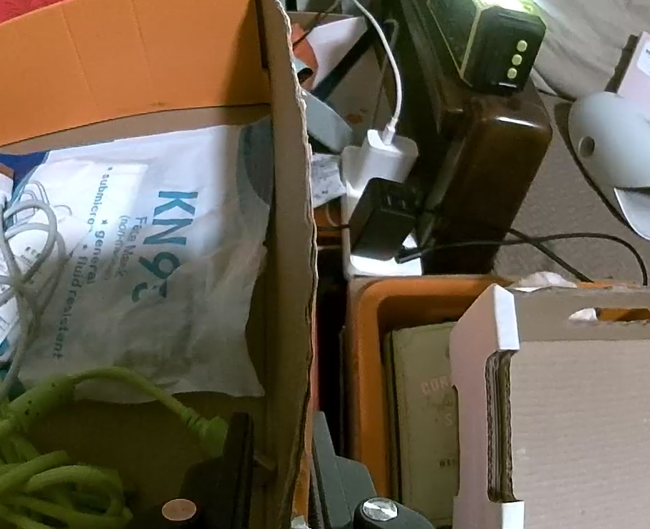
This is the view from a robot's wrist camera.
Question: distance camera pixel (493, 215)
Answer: about 37.9 cm

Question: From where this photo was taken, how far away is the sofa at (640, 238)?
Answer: about 47.1 cm

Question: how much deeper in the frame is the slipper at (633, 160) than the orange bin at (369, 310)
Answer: about 17.0 cm

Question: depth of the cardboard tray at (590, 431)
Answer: about 18.8 cm

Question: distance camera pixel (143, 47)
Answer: about 22.3 cm

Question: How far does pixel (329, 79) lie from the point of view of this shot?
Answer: about 55.7 cm

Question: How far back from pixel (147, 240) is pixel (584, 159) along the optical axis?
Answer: about 32.2 cm

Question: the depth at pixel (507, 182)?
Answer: about 34.7 cm

